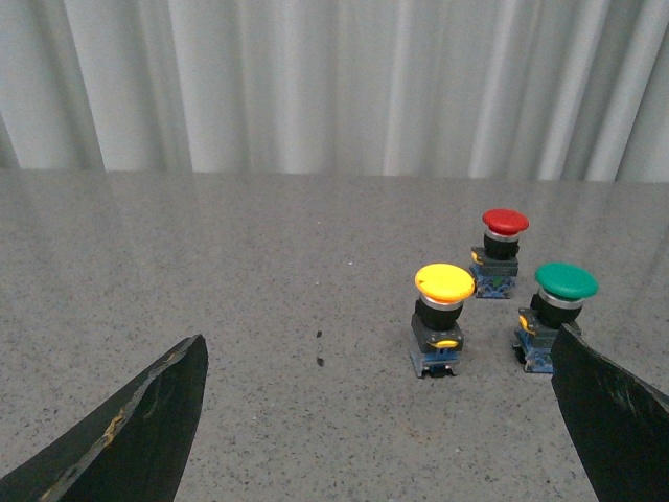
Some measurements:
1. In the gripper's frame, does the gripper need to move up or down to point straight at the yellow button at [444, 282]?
down
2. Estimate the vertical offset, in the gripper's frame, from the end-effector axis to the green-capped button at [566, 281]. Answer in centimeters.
down by 8.2
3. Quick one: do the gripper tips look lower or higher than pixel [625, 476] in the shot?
higher
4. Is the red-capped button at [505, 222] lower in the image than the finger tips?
no
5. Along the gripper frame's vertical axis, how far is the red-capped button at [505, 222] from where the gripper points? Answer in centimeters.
down by 8.2
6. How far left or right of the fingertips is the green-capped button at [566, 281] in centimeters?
right by 14.5
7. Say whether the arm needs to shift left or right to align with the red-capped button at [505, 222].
right
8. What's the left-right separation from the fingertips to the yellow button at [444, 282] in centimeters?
right by 6.3
